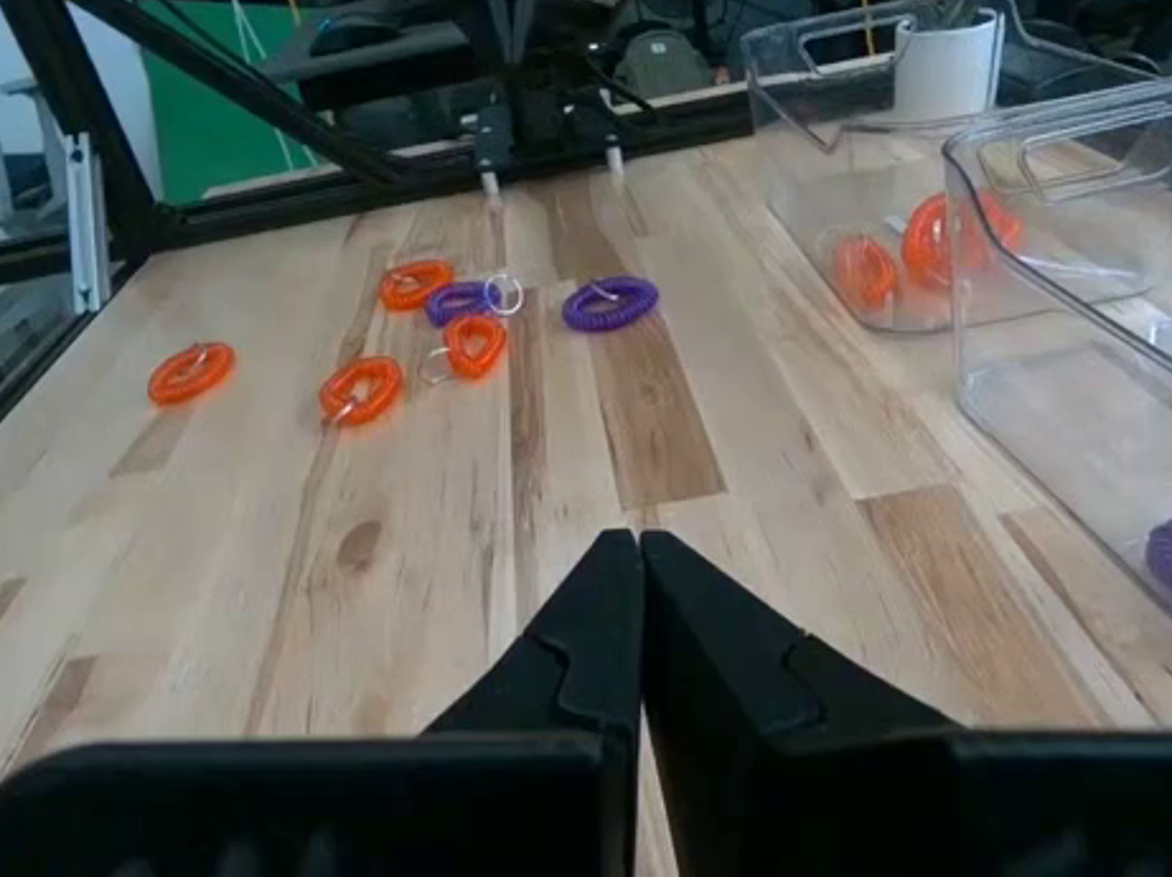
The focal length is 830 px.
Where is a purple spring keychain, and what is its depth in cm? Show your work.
Pixel: (613, 301)
Opposite edges: (562, 311), (657, 296)
Size in the image = √((657 - 562)² + (311 - 296)²) = 96 px
Real size ≈ 5.7 cm
Depth = focal length × real size / size in the image = 830 × 5.7 / 96 = 49.3 cm
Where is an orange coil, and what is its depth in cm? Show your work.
Pixel: (377, 369)
Opposite edges: (321, 399), (401, 383)
Size in the image = √((401 - 321)² + (399 - 383)²) = 82 px
Real size ≈ 4.4 cm
Depth = focal length × real size / size in the image = 830 × 4.4 / 82 = 44.5 cm
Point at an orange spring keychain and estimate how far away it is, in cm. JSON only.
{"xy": [471, 329], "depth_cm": 49.6}
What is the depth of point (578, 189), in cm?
69.1
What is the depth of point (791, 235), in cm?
52.8
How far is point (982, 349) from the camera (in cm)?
37.5
